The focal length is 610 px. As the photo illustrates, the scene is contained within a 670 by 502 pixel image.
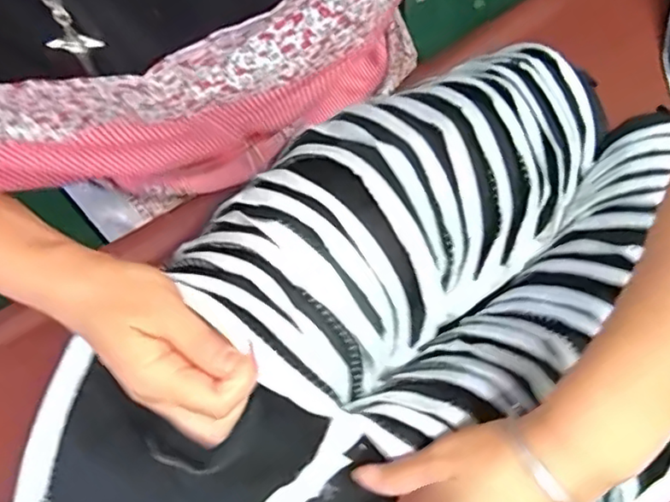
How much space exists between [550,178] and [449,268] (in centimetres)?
12.1

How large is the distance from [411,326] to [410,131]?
0.14 m

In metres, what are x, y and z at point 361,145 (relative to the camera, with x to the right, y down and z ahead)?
(0.021, -0.076, 0.448)

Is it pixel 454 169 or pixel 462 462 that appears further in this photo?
pixel 454 169

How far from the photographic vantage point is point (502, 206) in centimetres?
45.4

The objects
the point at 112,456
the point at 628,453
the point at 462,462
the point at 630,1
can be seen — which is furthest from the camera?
the point at 630,1

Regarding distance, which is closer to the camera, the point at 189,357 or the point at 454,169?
the point at 189,357

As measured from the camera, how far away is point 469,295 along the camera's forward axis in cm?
46.4

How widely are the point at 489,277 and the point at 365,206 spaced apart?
0.12 m

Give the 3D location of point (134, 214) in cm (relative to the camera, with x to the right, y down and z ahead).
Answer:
(-20.6, -3.6, 66.6)

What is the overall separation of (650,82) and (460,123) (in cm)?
35.8

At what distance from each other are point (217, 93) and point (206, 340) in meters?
0.14

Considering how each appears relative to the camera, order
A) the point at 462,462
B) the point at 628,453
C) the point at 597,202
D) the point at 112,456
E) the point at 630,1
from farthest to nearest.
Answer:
the point at 630,1 > the point at 597,202 > the point at 112,456 > the point at 462,462 > the point at 628,453

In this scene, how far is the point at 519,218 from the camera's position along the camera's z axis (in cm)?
46.7

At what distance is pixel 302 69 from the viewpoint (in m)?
0.29

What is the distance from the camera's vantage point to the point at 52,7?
226 mm

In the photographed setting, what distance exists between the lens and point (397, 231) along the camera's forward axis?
1.400 feet

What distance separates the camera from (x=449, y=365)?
40.2 centimetres

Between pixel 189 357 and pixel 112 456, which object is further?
pixel 112 456

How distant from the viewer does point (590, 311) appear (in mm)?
401

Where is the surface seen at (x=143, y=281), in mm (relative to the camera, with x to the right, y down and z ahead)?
(-110, 18, 367)

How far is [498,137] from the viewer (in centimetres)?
46.7

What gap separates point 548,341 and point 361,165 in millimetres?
179
